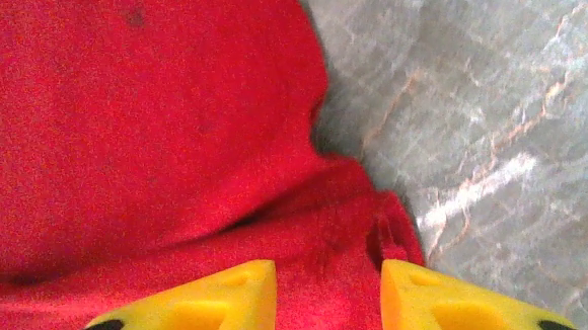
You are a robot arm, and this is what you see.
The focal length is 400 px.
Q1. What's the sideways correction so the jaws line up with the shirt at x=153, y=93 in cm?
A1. Maybe 6.8cm to the left.

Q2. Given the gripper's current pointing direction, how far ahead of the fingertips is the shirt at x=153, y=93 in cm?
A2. The shirt at x=153, y=93 is 7.6cm ahead.

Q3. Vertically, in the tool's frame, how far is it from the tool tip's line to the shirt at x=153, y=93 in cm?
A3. Should be 1.8cm up.

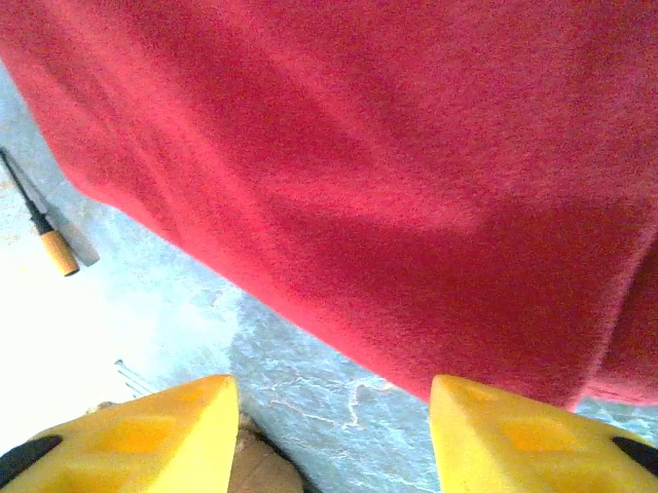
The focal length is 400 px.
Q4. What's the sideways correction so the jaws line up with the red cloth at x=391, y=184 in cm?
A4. Maybe 1.8cm to the right.

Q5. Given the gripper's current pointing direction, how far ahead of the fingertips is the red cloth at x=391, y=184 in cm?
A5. The red cloth at x=391, y=184 is 5.4cm ahead.

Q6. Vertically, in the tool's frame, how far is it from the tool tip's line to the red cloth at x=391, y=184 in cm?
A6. Should be 3.3cm up.

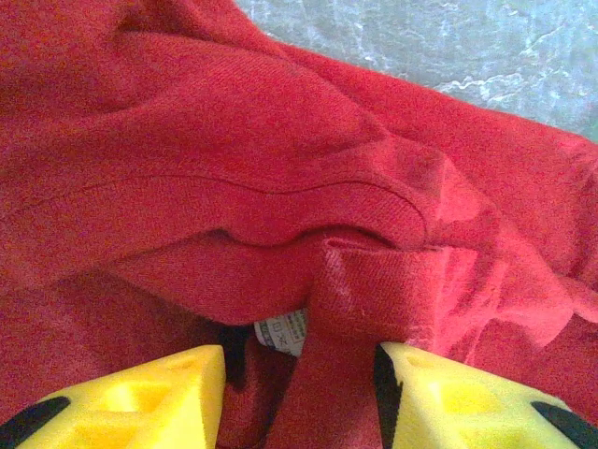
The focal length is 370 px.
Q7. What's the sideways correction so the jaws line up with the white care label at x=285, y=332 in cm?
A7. Maybe 0.4cm to the left.

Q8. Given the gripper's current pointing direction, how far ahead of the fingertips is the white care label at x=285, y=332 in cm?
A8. The white care label at x=285, y=332 is 1.6cm ahead.

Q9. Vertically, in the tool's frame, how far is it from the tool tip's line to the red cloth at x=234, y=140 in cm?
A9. Should be 4.7cm up.

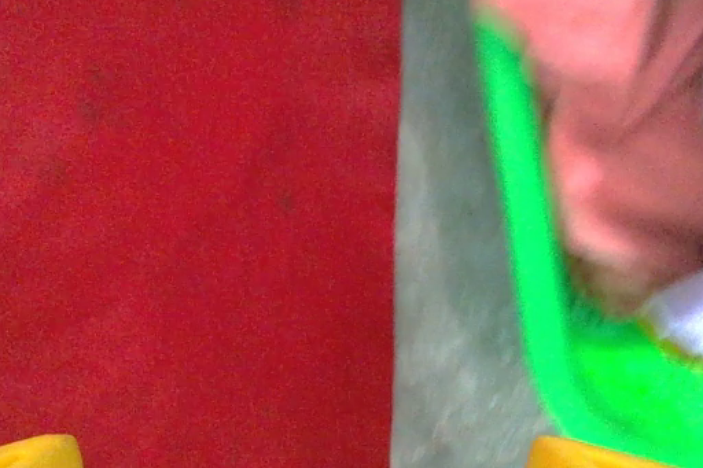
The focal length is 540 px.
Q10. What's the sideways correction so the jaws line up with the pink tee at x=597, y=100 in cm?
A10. Maybe 9.7cm to the right.

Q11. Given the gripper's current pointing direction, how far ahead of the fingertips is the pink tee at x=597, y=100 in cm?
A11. The pink tee at x=597, y=100 is 11.2cm ahead.

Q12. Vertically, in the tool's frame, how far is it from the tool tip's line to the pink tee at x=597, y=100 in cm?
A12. Should be 4.3cm up.

